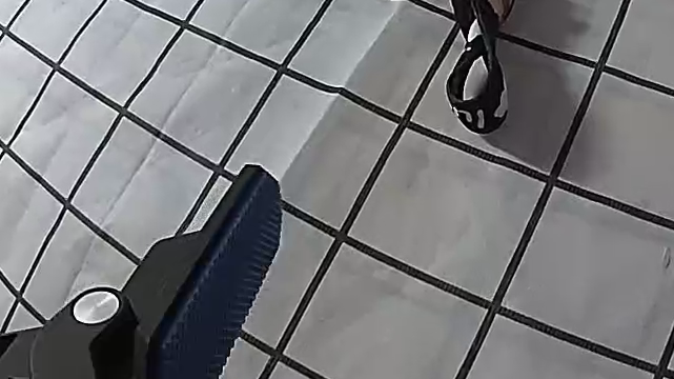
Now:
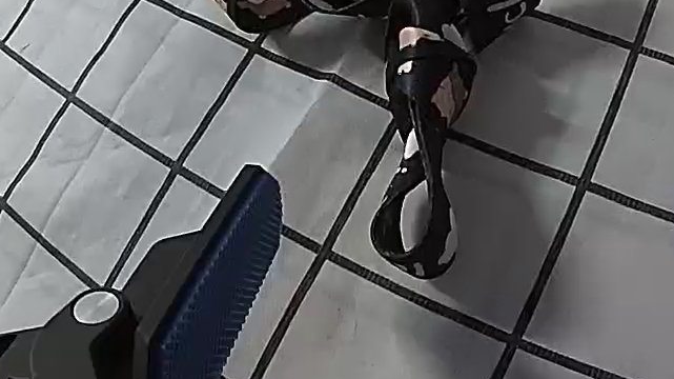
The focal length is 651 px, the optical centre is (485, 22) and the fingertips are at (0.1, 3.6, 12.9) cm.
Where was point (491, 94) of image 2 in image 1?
[528, 5]
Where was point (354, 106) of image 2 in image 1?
[424, 17]
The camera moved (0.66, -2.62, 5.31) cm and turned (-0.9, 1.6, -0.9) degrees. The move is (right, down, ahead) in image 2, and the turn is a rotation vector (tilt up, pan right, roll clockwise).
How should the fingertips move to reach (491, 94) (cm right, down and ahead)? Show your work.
Same point in image 1: (528, 5)
Lens distortion: small
Without the rotation = (528, 5) rotated by (0.9, -1.6, 0.9) degrees = (510, -5)
Parallax in y = -5 − 94 = -99 px
Pixels from centre = -5 − 22 = -27 px
Depth = (focal length × move down − pixels from centre × move ahead) / parallax = (651 × (-2.62) − (-27) × 5.31) / (-99) = (-1705.62 − (-143.37)) / (-99) = -1562.25 / (-99) = 15.8 cm
Right of the camera = (x − centre x) × depth / focal length = (491 − 485) × 15.8 / 651 = 0.1 cm
Down from the camera = (y − centre y) × depth / focal length = (94 − 22) × 15.8 / 651 = 1.7 cm
Offset = (right, down, depth) − fingertips = (0.1, 1.7, 15.8) − (0.1, 3.6, 12.9) = (0.0, -1.9, 2.9) cm
Between the fingers? no
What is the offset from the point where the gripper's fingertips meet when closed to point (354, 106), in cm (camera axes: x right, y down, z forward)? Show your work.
Same point in image 1: (424, 17)
Lens distortion: small
Without the rotation = (424, 17) rotated by (0.9, -1.6, 0.9) degrees = (406, 6)
Parallax in y = 6 − 106 = -100 px
Pixels from centre = 6 − 22 = -16 px
Depth = (focal length × move down − pixels from centre × move ahead) / parallax = (651 × (-2.62) − (-16) × 5.31) / (-100) = (-1705.62 − (-84.96)) / (-100) = -1620.66 / (-100) = 16.2 cm
Right of the camera = (x − centre x) × depth / focal length = (354 − 485) × 16.2 / 651 = -3.3 cm
Down from the camera = (y − centre y) × depth / focal length = (106 − 22) × 16.2 / 651 = 2.1 cm
Offset = (right, down, depth) − fingertips = (-3.3, 2.1, 16.2) − (0.1, 3.6, 12.9) = (-3.4, -1.5, 3.3) cm
Between the fingers? no
